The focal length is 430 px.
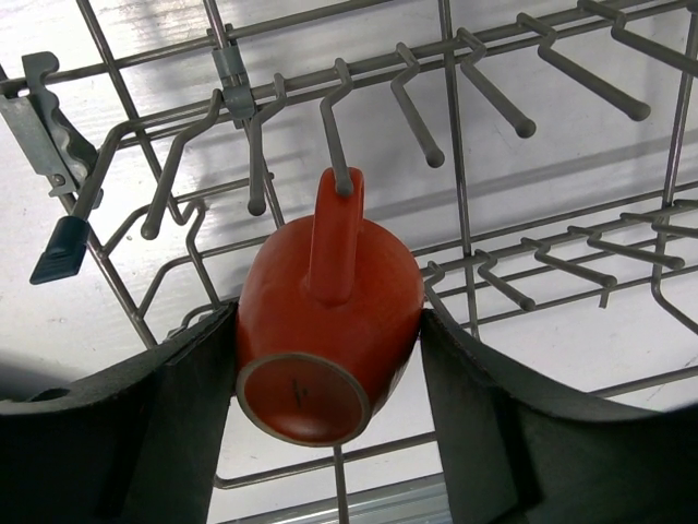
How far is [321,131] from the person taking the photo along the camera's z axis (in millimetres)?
222

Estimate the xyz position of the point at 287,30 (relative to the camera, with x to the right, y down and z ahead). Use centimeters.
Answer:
(-2.8, -10.9, 19.8)

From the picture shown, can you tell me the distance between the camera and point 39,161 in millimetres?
135

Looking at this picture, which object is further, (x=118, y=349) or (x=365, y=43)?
(x=118, y=349)

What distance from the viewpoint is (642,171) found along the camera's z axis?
0.25 metres

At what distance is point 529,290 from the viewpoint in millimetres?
290

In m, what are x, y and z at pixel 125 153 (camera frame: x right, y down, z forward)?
(-0.113, -0.057, 0.217)

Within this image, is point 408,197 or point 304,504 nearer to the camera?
point 408,197

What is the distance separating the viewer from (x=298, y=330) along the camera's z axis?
0.11m

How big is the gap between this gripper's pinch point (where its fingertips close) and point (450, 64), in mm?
116

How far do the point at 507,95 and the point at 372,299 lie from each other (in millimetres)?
163

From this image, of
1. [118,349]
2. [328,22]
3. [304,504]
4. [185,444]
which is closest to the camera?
[185,444]

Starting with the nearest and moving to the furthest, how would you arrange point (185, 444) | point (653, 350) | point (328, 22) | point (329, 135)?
point (185, 444) → point (329, 135) → point (328, 22) → point (653, 350)

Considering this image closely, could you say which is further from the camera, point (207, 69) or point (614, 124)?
point (614, 124)

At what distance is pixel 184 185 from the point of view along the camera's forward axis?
22.8cm

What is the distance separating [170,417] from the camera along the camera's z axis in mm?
92

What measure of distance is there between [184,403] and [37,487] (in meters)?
0.04

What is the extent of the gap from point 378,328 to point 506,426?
0.162 ft

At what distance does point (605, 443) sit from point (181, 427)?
0.281 feet

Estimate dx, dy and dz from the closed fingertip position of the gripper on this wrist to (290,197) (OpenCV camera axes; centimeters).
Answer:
(-2.6, -5.5, 8.8)

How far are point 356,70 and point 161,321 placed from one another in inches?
7.61

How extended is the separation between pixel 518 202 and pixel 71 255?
23.0cm

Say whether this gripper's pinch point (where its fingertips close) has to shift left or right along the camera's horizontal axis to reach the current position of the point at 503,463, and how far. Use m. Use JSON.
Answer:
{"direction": "right", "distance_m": 0.033}

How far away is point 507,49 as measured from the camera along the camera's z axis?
0.19 m

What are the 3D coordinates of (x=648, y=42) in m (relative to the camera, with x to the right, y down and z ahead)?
(0.097, -0.072, 0.136)

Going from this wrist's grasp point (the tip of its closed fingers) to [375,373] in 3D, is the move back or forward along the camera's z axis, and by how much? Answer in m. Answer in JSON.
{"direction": "back", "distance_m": 0.034}

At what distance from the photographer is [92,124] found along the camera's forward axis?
0.21 metres
